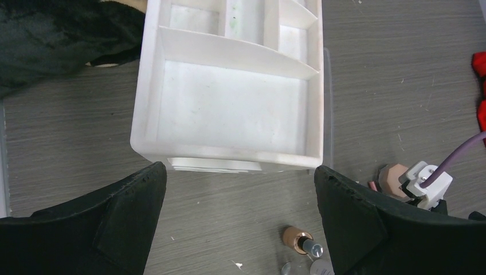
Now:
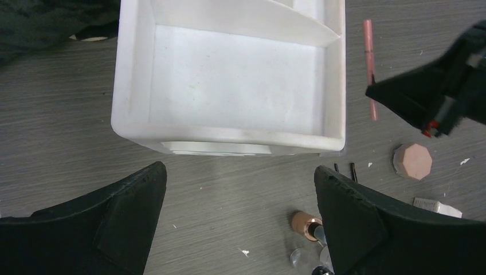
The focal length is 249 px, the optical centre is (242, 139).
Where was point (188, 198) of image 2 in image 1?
[186, 212]
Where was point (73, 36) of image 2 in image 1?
[88, 63]
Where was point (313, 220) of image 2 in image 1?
[302, 234]
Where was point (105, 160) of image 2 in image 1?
[111, 175]
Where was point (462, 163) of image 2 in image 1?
hidden
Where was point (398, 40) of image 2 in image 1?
[381, 69]
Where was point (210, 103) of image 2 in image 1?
[209, 126]
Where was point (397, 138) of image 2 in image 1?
[382, 158]
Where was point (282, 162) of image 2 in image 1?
[275, 179]
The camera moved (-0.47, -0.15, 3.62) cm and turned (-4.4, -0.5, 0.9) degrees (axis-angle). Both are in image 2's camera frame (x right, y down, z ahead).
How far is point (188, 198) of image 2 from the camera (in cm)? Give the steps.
In image 1: (186, 212)
Lens distortion: small
With the camera's turn undone = (186, 212) rotated by (4.4, 0.5, -0.9) degrees = (190, 192)
Parallax in y = 192 - 198 = -6 px, too small to triangulate
Estimated depth ~ 39.1 cm
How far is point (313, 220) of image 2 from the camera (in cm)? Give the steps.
In image 1: (302, 234)
Lens distortion: small
With the camera's turn undone = (302, 234) rotated by (4.4, 0.5, -0.9) degrees = (304, 212)
Parallax in x = 304 - 313 = -9 px, too small to triangulate
Estimated depth ~ 38.8 cm
